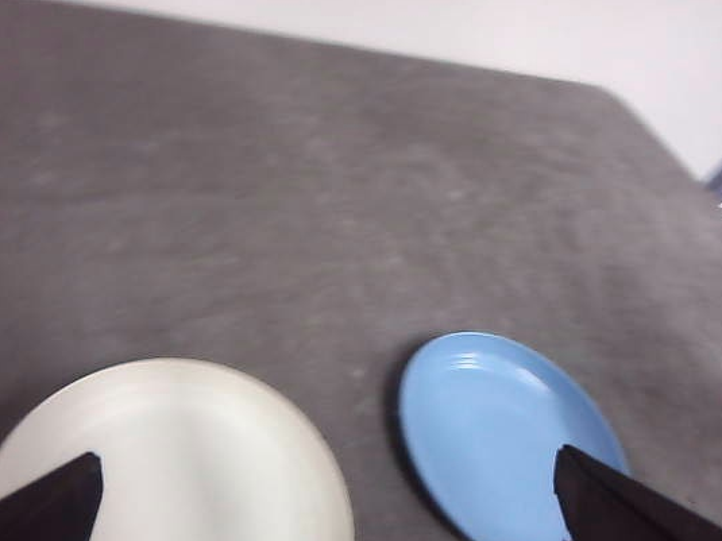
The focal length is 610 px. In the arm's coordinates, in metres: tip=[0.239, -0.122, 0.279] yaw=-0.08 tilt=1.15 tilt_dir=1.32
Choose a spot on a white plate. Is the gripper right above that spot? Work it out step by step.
White plate: at (188, 495)
Where the gripper would land: below the picture
Error right in the picture ≈ -0.001 m
Error up in the picture ≈ 0.117 m
Picture right, in the arm's axes = (cos(yaw), sin(yaw)) = (cos(-0.08), sin(-0.08)) = (0.997, -0.080)
Picture up, in the arm's axes = (-sin(yaw), cos(yaw)) = (0.080, 0.997)
Move = error right × picture right + error up × picture up = -0.001 × (0.997, -0.080) + 0.117 × (0.080, 0.997) = (0.008, 0.117) m
Target = tip + move = (0.239, -0.122) + (0.008, 0.117) = (0.247, -0.005) m
Length of the move = √(0.008² + 0.117²) = 0.117 m
Lined up (within 0.02 m)? 0.117 ≥ 0.02, so no
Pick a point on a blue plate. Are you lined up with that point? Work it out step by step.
Blue plate: at (504, 447)
Where the gripper would land: below the picture
Error right in the picture ≈ 0.235 m
Error up in the picture ≈ 0.198 m
Picture right, in the arm's axes = (cos(yaw), sin(yaw)) = (cos(-0.08), sin(-0.08)) = (0.997, -0.080)
Picture up, in the arm's axes = (-sin(yaw), cos(yaw)) = (0.080, 0.997)
Move = error right × picture right + error up × picture up = 0.235 × (0.997, -0.080) + 0.198 × (0.080, 0.997) = (0.250, 0.179) m
Target = tip + move = (0.239, -0.122) + (0.250, 0.179) = (0.489, 0.057) m
Length of the move = √(0.250² + 0.179²) = 0.307 m
Lined up (within 0.02 m)? 0.307 ≥ 0.02, so no
